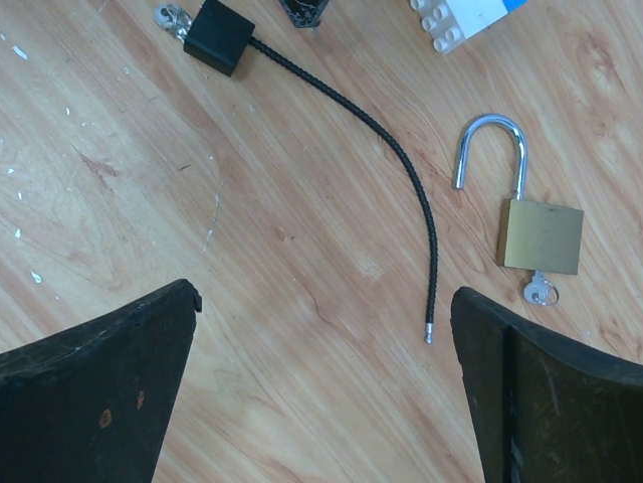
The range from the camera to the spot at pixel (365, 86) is 29 cm.
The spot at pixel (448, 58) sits 31 cm from the camera.
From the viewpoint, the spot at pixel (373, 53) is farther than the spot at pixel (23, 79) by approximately 5 cm.
